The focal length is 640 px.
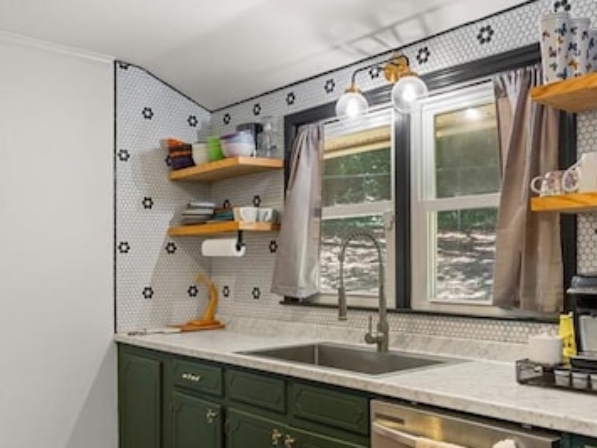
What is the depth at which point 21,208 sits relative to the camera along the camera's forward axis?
324 centimetres

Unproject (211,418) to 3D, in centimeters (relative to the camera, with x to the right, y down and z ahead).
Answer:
(-38, 85, 273)

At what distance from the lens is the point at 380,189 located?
3.07m

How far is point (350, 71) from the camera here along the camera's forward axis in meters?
3.17

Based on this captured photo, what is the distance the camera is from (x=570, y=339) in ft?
6.74

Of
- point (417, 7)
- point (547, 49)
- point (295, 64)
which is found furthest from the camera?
point (295, 64)

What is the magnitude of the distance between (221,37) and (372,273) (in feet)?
4.50

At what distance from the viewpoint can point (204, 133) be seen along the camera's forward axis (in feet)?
13.2

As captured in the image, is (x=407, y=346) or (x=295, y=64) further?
(x=295, y=64)

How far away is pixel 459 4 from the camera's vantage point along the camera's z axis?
100 inches

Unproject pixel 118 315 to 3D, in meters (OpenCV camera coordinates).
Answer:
(-1.00, 0.51, 3.54)

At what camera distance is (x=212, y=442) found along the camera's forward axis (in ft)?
8.93

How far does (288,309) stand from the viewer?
3415 millimetres

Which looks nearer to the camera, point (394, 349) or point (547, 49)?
point (547, 49)

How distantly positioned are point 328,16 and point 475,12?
618 millimetres

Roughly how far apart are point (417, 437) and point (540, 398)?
1.20 ft

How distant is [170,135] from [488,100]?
6.46ft

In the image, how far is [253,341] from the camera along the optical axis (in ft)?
10.5

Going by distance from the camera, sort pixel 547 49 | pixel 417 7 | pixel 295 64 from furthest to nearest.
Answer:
pixel 295 64 > pixel 417 7 > pixel 547 49

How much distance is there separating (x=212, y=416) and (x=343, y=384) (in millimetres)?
849

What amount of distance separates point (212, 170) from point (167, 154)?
1.49 ft

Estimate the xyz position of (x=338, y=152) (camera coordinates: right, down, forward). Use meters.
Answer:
(0.20, -0.36, 3.30)
